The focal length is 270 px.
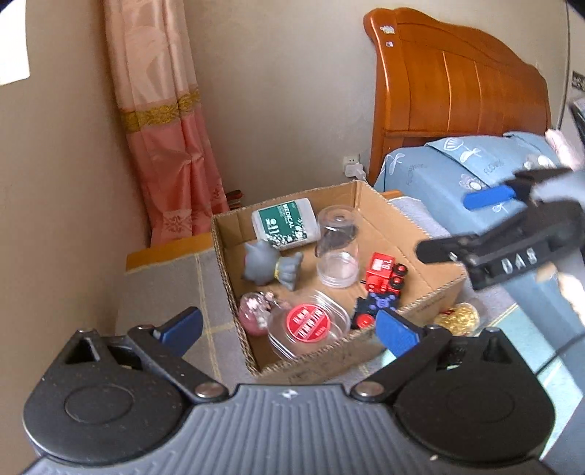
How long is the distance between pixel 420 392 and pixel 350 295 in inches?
11.07

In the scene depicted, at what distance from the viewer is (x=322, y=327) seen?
0.255 meters

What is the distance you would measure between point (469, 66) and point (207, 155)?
1.271 meters

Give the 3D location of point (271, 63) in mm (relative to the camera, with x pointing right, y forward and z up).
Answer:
(-69, 846, 674)

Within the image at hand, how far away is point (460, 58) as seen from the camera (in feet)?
2.822

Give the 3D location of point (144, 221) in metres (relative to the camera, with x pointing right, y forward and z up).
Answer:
(-0.435, 0.733, 0.072)

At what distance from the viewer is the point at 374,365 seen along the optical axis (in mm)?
271

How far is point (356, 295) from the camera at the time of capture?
327 mm

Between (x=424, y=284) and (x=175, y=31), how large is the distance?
70.9 centimetres

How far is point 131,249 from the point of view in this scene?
1.901 feet

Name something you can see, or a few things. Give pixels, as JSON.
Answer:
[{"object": "cardboard box", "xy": [431, 292]}]

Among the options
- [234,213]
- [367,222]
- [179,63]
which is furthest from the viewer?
[179,63]

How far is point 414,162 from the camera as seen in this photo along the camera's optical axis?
89.8 cm

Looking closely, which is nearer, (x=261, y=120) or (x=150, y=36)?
(x=150, y=36)

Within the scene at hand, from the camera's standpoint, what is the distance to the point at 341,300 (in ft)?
1.061

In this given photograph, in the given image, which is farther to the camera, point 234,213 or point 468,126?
point 468,126

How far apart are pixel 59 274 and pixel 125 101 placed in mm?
465

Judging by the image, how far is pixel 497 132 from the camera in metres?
1.094
